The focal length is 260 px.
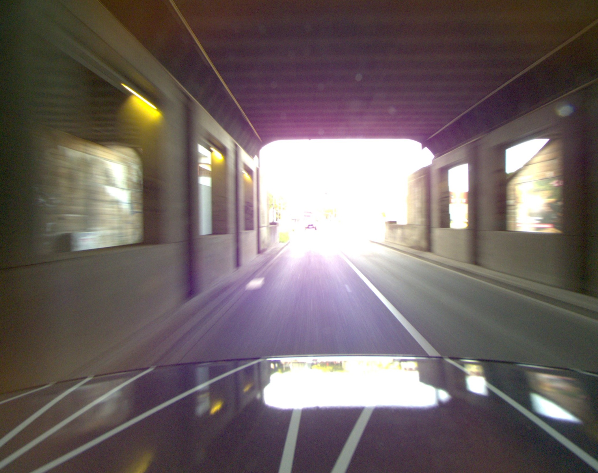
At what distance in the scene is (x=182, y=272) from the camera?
4975mm

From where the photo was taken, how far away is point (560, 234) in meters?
5.00

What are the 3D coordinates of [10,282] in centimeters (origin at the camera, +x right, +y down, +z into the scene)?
(-218, 34, 212)

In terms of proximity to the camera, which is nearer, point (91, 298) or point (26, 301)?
point (26, 301)

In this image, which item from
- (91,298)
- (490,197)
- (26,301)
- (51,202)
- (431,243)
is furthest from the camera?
(431,243)

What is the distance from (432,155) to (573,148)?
5.99 m

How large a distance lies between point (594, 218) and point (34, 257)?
7.71 meters

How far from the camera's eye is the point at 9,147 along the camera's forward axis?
2.07 metres

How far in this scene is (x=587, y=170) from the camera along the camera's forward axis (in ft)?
14.6

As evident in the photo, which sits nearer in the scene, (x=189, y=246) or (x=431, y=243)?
(x=189, y=246)

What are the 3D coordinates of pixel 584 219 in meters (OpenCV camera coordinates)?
(5.29, -0.31, 4.62)

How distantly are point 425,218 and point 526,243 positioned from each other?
5.44 metres

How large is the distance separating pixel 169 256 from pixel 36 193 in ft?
7.10

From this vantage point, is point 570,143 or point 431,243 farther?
point 431,243

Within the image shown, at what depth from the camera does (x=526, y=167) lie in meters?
13.0

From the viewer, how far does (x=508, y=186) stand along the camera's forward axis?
21.8ft

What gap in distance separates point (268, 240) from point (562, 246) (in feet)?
35.8

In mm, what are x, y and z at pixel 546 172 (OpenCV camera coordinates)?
(11809, -3048, 11885)

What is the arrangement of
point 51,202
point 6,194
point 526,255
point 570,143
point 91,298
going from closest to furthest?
point 6,194 < point 51,202 < point 91,298 < point 570,143 < point 526,255

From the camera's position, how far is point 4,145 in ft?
6.70

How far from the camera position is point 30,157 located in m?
2.21

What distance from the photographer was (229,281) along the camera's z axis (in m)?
7.11

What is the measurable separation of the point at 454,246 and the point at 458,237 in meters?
0.40
